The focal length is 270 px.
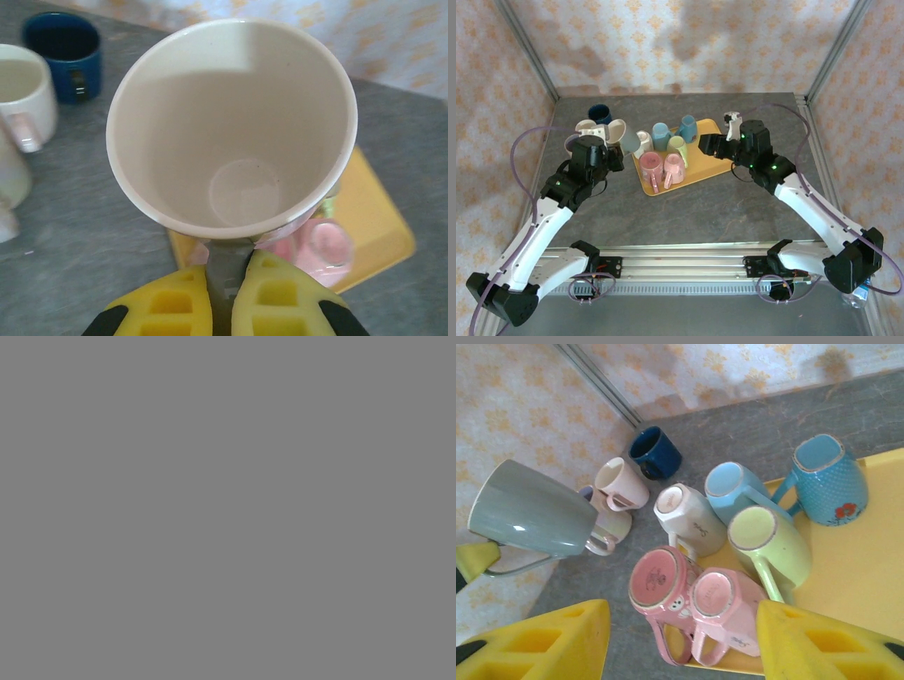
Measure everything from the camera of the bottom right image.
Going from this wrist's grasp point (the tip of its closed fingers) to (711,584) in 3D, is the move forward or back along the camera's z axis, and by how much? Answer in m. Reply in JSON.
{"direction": "forward", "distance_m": 0.193}

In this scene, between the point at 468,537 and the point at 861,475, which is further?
the point at 468,537

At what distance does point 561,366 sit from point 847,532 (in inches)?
29.51

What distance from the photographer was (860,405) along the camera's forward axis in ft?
1.408

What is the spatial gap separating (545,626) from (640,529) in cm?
51.0

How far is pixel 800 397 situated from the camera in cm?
51.4

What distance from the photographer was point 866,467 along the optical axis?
371 millimetres

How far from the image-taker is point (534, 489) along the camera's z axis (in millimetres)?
267

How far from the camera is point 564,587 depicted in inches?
24.60

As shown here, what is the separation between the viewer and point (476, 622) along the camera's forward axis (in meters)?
0.626

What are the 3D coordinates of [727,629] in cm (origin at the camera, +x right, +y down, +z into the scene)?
(4.3, 11.5, 26.2)

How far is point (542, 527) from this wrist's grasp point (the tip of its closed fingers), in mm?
222

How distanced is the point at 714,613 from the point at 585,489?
15.60 inches

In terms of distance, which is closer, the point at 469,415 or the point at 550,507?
the point at 550,507

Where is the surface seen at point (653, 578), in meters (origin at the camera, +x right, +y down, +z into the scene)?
(-0.036, 0.083, 0.332)

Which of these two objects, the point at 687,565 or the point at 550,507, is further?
the point at 687,565

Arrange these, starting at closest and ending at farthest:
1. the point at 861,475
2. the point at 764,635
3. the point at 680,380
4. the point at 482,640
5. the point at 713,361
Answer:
the point at 482,640, the point at 764,635, the point at 861,475, the point at 713,361, the point at 680,380

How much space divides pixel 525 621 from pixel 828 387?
0.570 m

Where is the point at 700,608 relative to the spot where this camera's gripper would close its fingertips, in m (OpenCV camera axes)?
(0.018, 0.064, 0.183)

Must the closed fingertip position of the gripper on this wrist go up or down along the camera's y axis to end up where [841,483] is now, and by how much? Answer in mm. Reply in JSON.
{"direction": "up", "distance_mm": 64}

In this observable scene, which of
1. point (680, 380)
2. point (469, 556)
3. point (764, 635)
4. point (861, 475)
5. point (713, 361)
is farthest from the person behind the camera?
point (680, 380)

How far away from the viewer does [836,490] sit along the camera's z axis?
304 millimetres

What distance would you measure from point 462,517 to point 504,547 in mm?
109

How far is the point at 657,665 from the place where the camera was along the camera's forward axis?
395 mm

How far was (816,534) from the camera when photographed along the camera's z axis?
362 millimetres

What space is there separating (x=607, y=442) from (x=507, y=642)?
817 millimetres

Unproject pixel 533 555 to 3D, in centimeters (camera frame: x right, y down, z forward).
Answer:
(-38.6, 11.9, 70.4)
